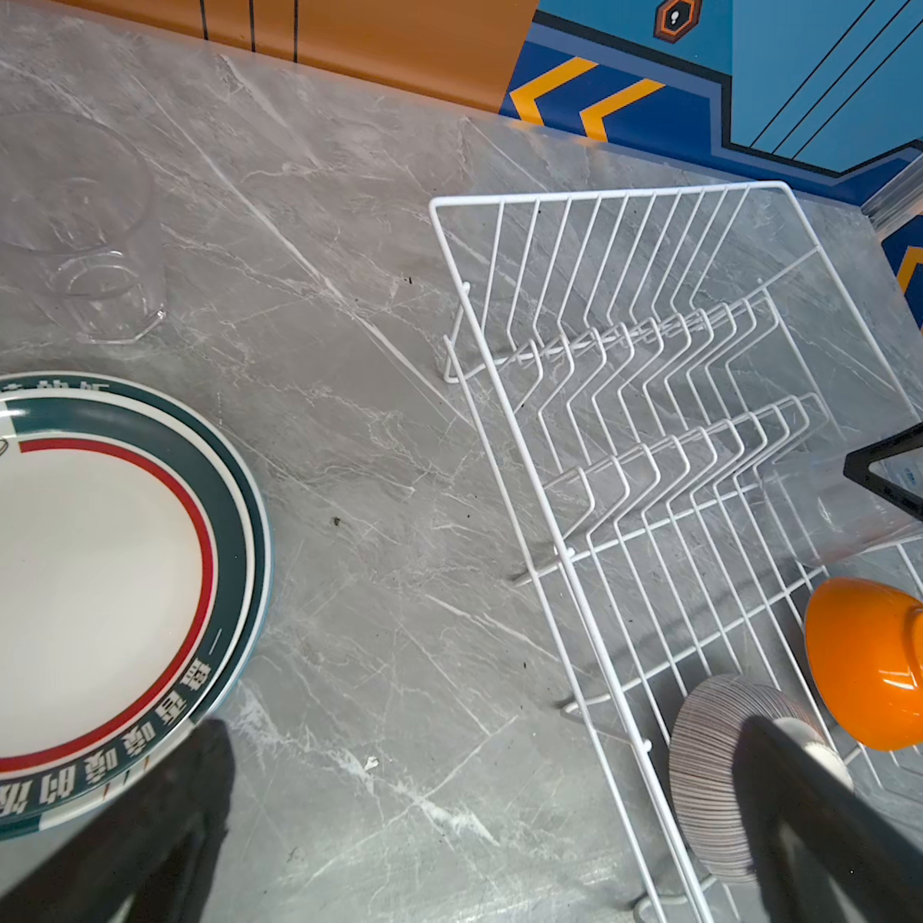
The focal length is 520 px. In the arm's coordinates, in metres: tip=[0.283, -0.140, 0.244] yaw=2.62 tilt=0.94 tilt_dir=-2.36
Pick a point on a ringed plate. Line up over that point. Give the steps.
Ringed plate: pixel (24, 608)
Going straight down, the gripper lands at: (340, 720)
Error right in the picture ≈ -0.152 m
Error up in the picture ≈ 0.046 m
Picture right, in the arm's axes = (cos(yaw), sin(yaw)) = (cos(2.62), sin(2.62)) = (-0.867, 0.498)
Picture up, in the arm's axes = (-sin(yaw), cos(yaw)) = (-0.498, -0.867)
Move = error right × picture right + error up × picture up = -0.152 × (-0.867, 0.498) + 0.046 × (-0.498, -0.867) = (0.109, -0.116) m
Target = tip + move = (0.283, -0.140) + (0.109, -0.116) = (0.392, -0.256) m
Length of the move = √(0.109² + (-0.116)²) = 0.159 m
Lined up already (within 0.02 m)? 0.159 ≥ 0.02, so no
